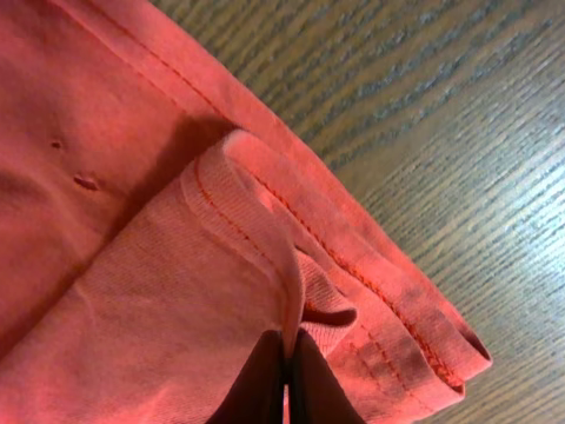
- Which of these two is further from the camera: the point at [278, 382], the point at [505, 300]?
- The point at [505, 300]
- Which of these two is further from the camera: the point at [316, 348], the point at [524, 385]?
- The point at [524, 385]
- What's the depth to the point at [50, 80]?
- 3.7 inches
- Camera distance of the point at [310, 133]?
- 3.7 inches
